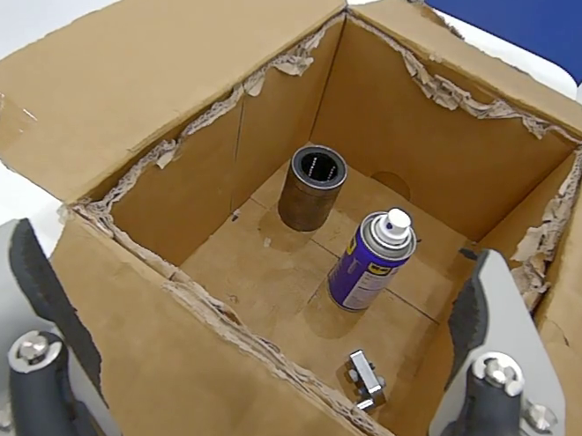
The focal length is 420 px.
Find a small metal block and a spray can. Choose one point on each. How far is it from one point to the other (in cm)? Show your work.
Small metal block: at (368, 377), depth ≈ 32.4 cm
Spray can: at (371, 262), depth ≈ 31.4 cm
Gap across the image ≈ 9.0 cm
Depth gap = 32.4 − 31.4 = 1.0 cm
Distance = √(gap across the image² + depth gap²) = √(9.0² + 1.0²) = 9.1 cm
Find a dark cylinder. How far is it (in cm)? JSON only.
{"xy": [312, 188], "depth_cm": 36.0}
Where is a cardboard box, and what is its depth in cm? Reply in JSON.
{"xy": [449, 158], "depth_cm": 39.9}
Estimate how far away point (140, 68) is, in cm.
27.0
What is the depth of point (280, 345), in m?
0.349
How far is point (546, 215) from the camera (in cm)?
29.0
